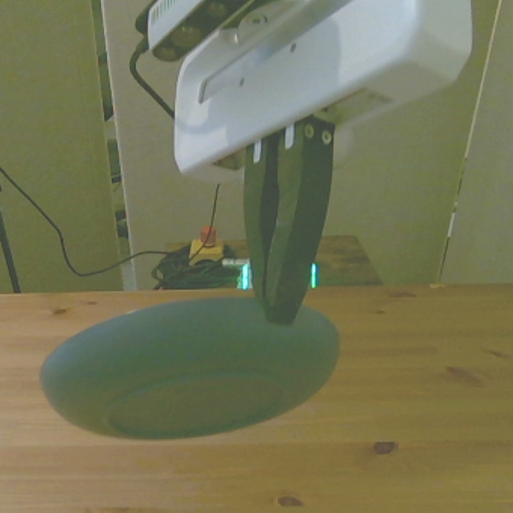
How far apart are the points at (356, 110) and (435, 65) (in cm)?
5.6
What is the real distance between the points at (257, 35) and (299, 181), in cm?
9.2
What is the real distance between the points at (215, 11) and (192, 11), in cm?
2.9
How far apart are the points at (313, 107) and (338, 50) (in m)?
0.03
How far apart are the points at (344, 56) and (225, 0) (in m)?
0.10
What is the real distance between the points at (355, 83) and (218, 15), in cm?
12.5
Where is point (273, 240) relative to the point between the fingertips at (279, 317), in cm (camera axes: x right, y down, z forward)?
-0.4, -4.0, -0.9
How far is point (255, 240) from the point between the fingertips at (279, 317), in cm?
4.4
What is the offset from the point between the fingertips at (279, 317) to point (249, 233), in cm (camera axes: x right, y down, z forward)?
-1.5, -4.7, 1.0
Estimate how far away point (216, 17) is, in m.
0.34
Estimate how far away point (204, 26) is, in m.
0.35
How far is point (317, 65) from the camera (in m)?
0.27
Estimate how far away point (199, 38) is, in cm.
35.9
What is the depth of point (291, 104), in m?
0.29
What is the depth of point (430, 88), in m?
0.25
